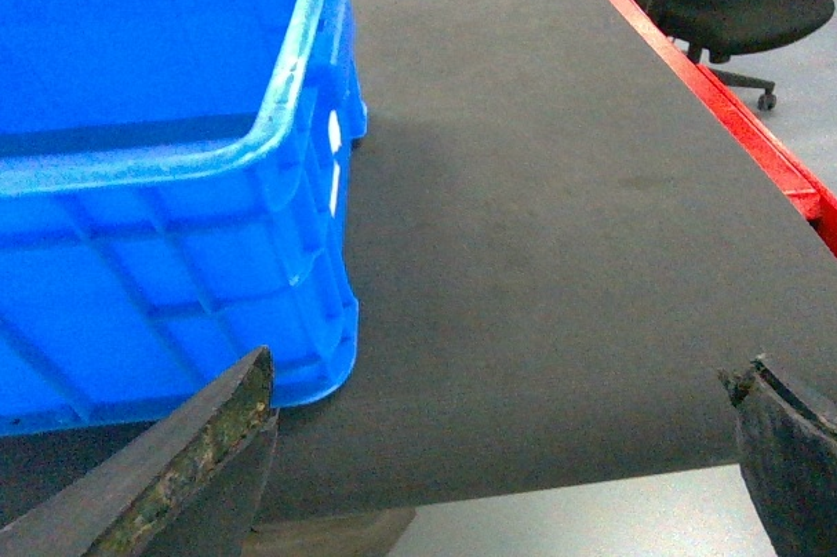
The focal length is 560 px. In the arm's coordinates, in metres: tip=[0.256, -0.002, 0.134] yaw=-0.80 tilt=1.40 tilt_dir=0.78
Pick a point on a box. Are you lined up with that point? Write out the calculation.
Box: at (166, 214)
Going straight down, the gripper lands: below the image
Offset right in the image ~ -0.117 m
Offset up in the image ~ 0.096 m
Image right, in the arm's axes = (cos(yaw), sin(yaw)) = (cos(-0.80), sin(-0.80)) = (0.697, -0.717)
Image up, in the arm's axes = (-sin(yaw), cos(yaw)) = (0.717, 0.697)
Move = offset right * image right + offset up * image up = -0.117 * (0.697, -0.717) + 0.096 * (0.717, 0.697) = (-0.013, 0.151) m
Target = tip + move = (0.256, -0.002) + (-0.013, 0.151) = (0.243, 0.149) m
Distance to move = sqrt((-0.013)**2 + 0.151**2) = 0.152 m
Lined up (within 0.02 m)? 0.152 >= 0.02, so no
